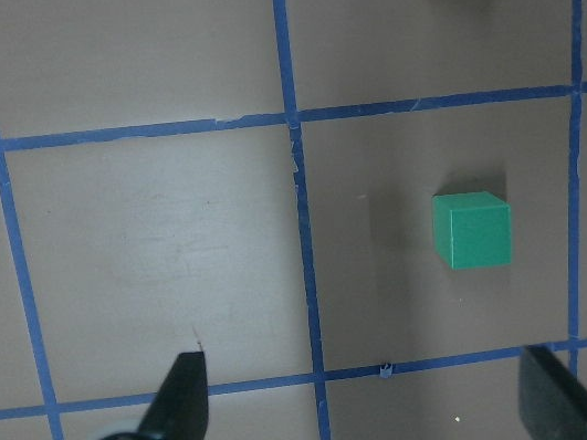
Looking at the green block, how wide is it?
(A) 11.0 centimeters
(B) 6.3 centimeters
(B)
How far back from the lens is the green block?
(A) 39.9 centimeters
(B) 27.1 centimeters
(A)
